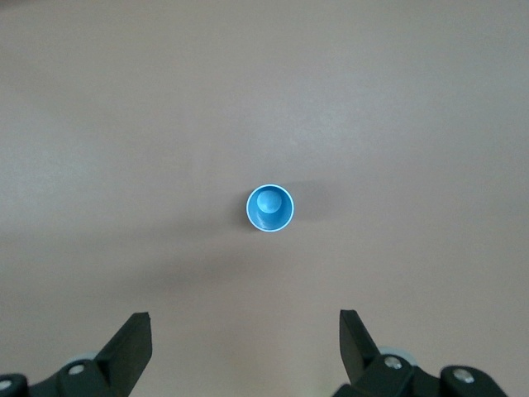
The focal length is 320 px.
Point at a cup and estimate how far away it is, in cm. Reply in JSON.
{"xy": [269, 204], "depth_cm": 62.9}
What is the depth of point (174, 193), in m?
0.632
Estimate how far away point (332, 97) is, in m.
0.602
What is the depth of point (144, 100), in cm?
61.0
